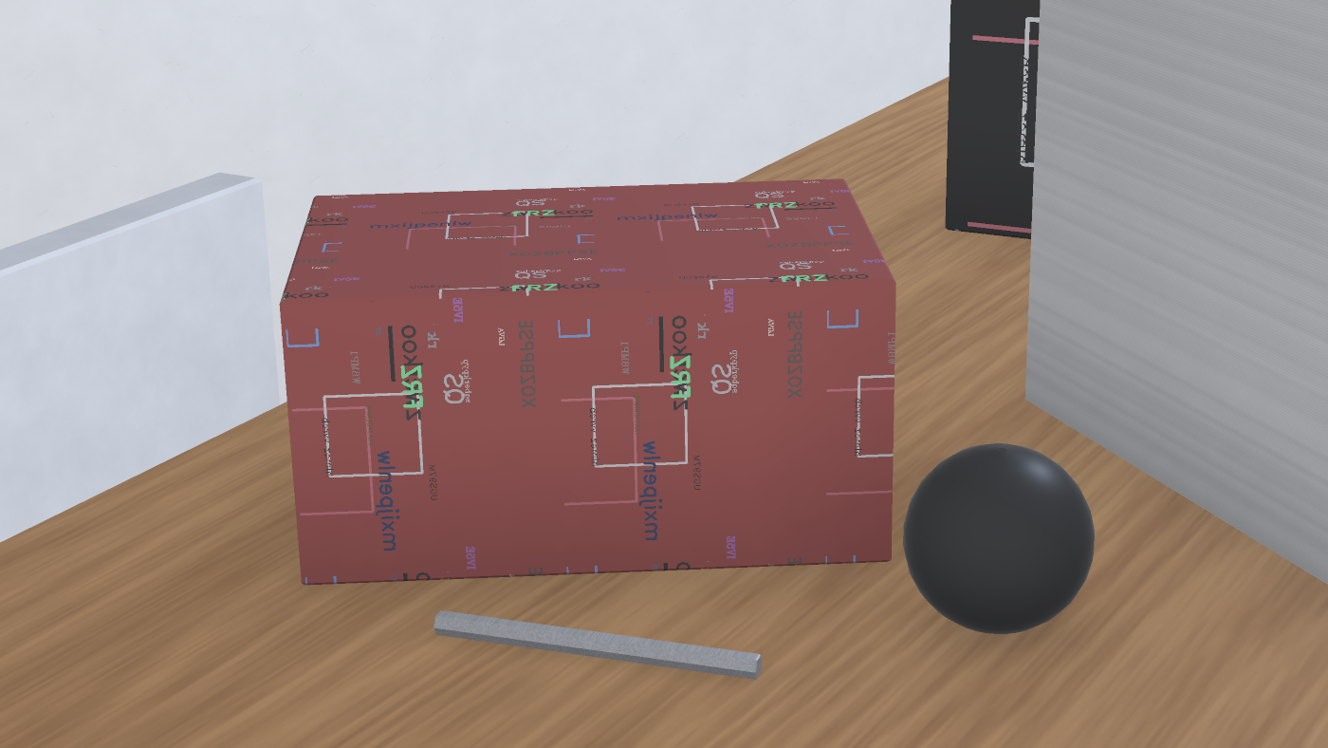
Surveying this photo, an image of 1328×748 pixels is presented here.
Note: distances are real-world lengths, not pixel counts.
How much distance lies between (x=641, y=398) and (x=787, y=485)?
0.128ft

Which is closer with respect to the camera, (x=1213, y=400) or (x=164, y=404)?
(x=1213, y=400)

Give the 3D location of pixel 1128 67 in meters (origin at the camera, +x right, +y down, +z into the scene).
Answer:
(0.110, -0.073, 0.549)

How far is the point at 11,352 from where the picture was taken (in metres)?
1.98

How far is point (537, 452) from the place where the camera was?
0.51m

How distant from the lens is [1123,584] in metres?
0.51

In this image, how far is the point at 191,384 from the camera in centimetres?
218.5

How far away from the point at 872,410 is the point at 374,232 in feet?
0.41

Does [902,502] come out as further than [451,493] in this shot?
Yes

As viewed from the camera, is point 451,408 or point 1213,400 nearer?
point 451,408

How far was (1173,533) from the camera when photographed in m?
0.53

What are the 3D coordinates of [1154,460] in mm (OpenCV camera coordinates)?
(120, 21, 564)

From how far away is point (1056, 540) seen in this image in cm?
46.7

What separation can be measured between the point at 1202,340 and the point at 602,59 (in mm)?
2547

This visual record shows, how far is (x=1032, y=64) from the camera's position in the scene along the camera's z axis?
73.6 centimetres

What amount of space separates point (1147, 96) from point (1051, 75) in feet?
0.14

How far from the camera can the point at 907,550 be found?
482 mm

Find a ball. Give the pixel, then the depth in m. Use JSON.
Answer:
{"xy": [999, 538], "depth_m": 0.465}
